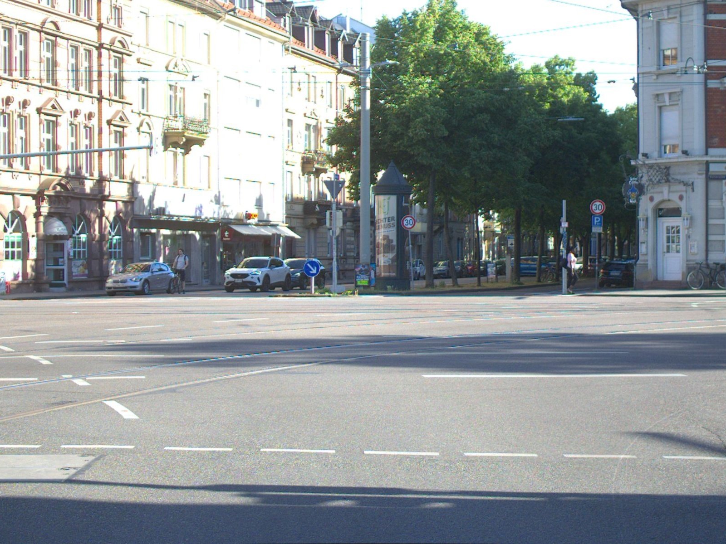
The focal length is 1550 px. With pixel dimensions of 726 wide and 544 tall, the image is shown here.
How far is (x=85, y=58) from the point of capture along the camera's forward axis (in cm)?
7093

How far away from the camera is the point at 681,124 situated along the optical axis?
58905 mm

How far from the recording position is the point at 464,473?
33.3ft

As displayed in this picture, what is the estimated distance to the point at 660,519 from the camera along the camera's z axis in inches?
340

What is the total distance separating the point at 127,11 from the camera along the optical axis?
74.6m

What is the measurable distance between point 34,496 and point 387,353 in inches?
457

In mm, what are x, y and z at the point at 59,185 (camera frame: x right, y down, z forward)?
(-13230, -3758, 67777)

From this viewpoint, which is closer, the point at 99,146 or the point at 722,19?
the point at 722,19

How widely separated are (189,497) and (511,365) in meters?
9.89

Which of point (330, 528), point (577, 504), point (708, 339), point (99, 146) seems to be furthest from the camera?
point (99, 146)

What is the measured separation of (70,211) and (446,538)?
63.0m

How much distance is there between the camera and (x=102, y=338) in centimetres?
2357

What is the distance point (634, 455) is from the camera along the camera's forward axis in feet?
36.4

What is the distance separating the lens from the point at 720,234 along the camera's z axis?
5750 centimetres

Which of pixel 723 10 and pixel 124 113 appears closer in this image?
pixel 723 10

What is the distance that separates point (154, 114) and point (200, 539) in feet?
233

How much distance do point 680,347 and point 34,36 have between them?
4991 cm

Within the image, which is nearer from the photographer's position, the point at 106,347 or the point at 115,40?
the point at 106,347

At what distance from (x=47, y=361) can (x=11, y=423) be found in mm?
6408

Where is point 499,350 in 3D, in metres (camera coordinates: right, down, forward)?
(1.83, 1.04, 20.86)

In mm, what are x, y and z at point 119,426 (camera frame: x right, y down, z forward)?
(-1912, 1204, 12196)

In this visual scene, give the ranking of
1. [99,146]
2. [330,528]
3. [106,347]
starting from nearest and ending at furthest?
[330,528] → [106,347] → [99,146]

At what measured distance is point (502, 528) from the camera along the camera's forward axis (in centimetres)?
828
